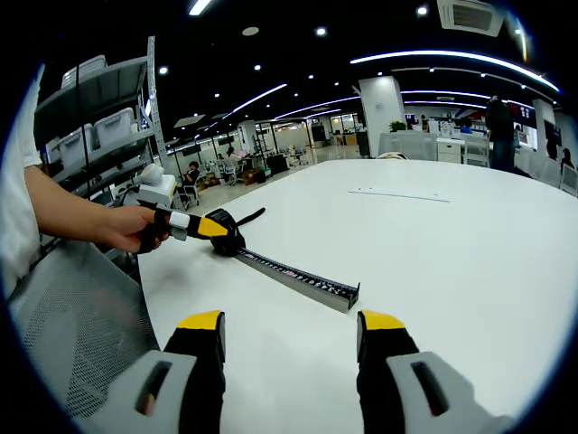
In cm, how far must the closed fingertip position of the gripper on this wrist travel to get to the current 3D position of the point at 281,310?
9.9

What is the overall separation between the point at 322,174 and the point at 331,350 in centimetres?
76.1

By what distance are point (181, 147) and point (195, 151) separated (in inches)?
18.89

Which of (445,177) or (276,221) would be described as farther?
(445,177)

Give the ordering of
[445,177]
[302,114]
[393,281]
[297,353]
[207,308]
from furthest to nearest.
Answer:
[302,114], [445,177], [207,308], [393,281], [297,353]

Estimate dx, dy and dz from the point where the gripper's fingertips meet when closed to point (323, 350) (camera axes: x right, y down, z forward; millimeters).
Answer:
(27, 61, 28)

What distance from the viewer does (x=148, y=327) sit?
0.217m

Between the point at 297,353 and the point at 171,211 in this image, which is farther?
the point at 171,211

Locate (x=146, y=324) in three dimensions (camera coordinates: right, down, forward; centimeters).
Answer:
(-24.9, 17.3, 22.2)

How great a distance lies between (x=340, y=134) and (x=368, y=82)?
191.4 centimetres

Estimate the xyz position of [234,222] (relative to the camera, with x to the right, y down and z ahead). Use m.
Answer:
(-0.109, -0.001, 0.351)

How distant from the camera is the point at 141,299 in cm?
27.4

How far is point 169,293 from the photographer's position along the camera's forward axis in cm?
27.2

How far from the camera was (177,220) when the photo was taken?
26.7 cm

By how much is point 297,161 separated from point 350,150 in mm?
1650

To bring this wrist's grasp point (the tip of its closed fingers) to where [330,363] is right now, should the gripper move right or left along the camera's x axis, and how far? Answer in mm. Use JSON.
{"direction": "right", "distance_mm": 31}

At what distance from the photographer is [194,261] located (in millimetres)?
361

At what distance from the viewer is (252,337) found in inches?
7.15

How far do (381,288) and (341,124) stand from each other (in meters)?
6.155

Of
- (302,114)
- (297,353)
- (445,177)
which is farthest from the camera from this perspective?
(302,114)

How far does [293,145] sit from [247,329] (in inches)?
231.01

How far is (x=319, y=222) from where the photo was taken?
404mm

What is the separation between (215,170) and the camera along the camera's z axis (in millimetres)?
5379

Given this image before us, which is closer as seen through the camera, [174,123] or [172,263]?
[172,263]

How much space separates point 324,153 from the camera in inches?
207.08

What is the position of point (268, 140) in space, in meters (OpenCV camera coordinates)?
(-0.726, -2.583, 5.544)

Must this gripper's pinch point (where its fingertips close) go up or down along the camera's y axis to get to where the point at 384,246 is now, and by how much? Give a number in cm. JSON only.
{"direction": "up", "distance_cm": 2.5}
